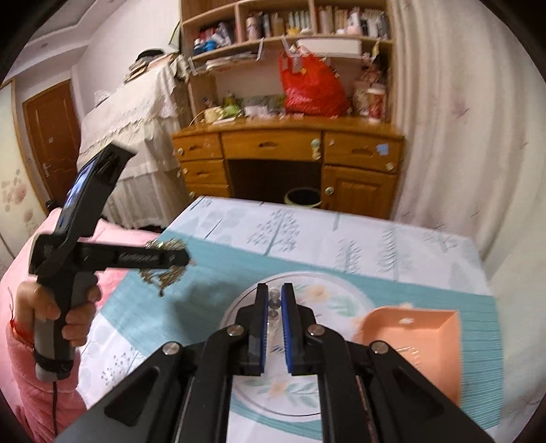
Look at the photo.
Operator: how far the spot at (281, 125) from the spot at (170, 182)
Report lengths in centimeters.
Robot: 80.7
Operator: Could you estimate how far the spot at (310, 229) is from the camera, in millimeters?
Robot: 372
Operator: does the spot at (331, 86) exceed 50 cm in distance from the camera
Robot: yep
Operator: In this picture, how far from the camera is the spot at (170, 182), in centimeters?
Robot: 118.9
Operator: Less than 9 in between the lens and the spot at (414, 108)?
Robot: nope
